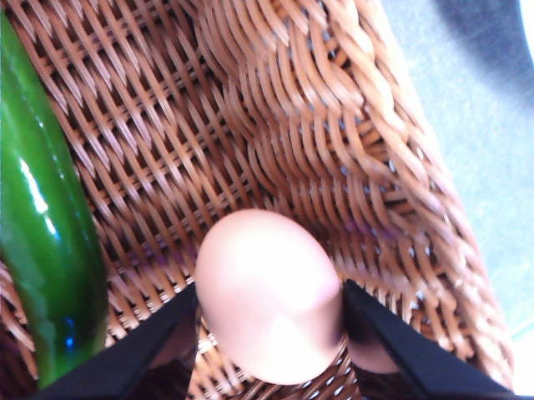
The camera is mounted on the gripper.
Q1. How wide is the egg seen at (268,281) from the gripper's point of view? I need it in millimeters. Answer in JSON.
A1. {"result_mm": 38}

